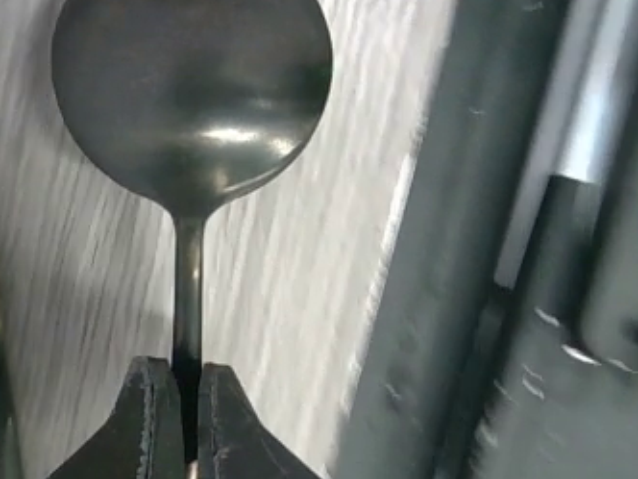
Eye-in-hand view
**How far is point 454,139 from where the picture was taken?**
Around 207 mm.

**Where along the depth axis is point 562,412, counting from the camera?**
Around 212 mm.

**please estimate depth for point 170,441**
Around 99 mm.

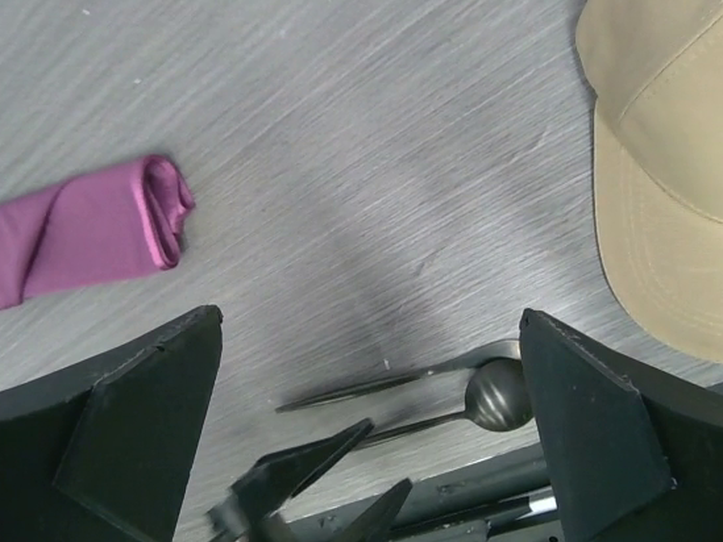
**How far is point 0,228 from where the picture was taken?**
Around 438 mm.

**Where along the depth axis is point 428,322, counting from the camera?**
Around 363 mm.

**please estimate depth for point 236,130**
Around 370 mm.

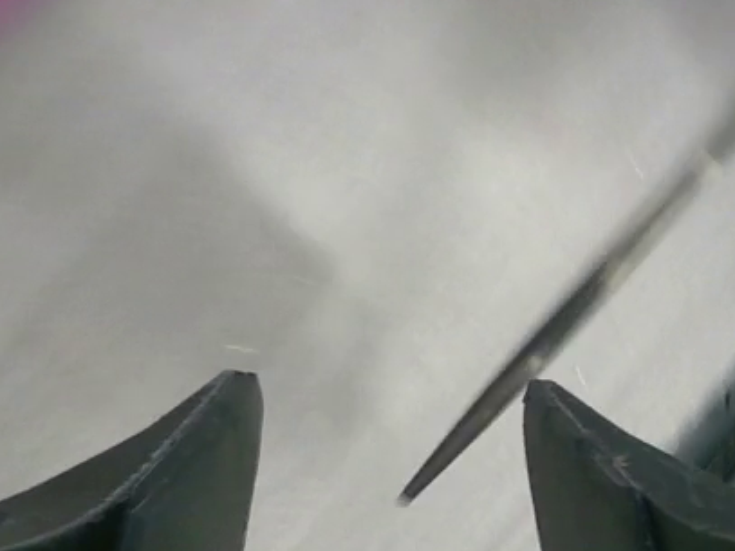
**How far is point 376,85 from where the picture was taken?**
Around 260 mm.

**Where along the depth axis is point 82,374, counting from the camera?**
Around 247 mm.

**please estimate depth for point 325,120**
Around 257 mm.

